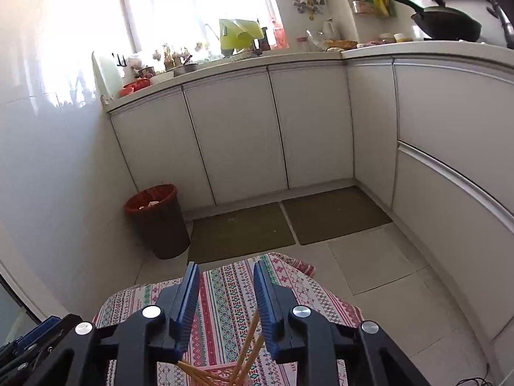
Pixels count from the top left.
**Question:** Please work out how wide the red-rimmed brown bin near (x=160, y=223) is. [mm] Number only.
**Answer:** 220

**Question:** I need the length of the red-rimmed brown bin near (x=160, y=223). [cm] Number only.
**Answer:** 37.1

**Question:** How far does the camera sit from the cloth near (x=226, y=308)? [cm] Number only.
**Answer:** 45.9

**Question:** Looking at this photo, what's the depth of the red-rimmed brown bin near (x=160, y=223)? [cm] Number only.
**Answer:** 97.9

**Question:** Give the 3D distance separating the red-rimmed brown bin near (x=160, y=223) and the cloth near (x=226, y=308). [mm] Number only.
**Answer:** 617

